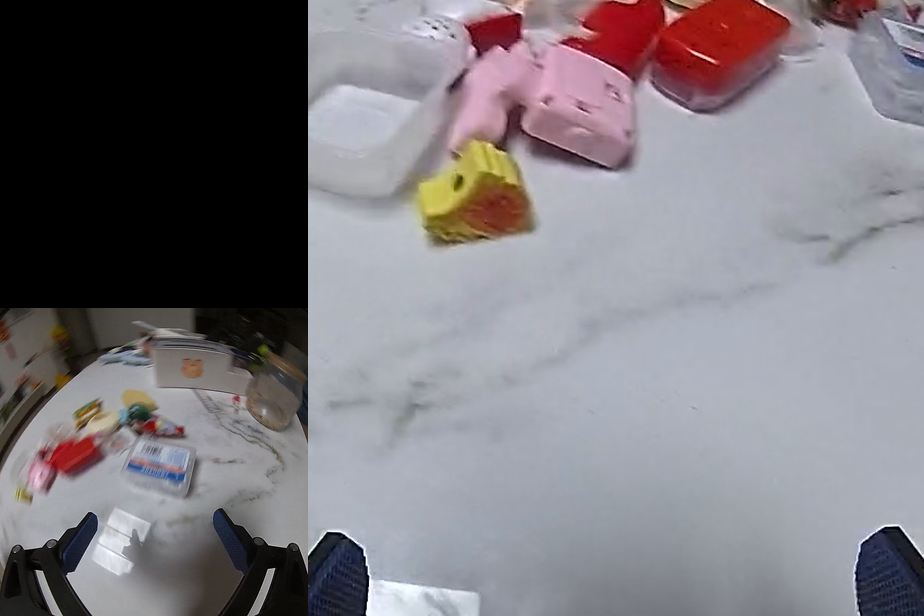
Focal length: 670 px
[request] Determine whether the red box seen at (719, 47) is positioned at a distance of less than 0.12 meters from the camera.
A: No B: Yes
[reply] A
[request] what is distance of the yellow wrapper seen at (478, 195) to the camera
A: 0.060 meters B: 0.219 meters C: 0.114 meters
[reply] B
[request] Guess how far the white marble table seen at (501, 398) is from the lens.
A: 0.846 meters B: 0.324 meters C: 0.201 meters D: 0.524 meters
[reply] C
